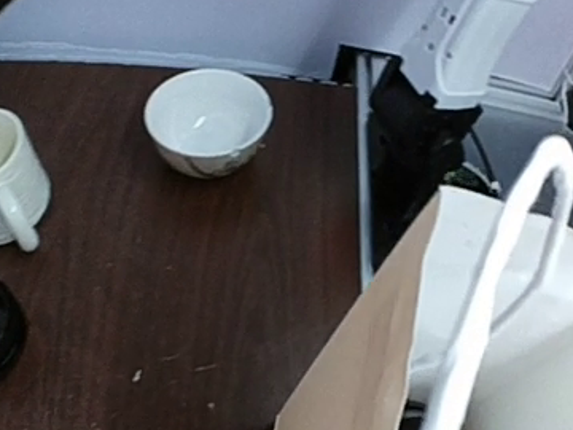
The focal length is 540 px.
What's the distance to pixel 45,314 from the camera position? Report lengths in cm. 42.4 cm
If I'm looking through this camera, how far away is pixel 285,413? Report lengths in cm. 34.7 cm
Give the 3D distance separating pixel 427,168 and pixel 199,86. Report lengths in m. 0.237 m
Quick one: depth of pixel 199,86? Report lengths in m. 0.519 m
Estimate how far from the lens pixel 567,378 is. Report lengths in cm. 23.2 cm
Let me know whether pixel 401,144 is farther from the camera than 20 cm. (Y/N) Y
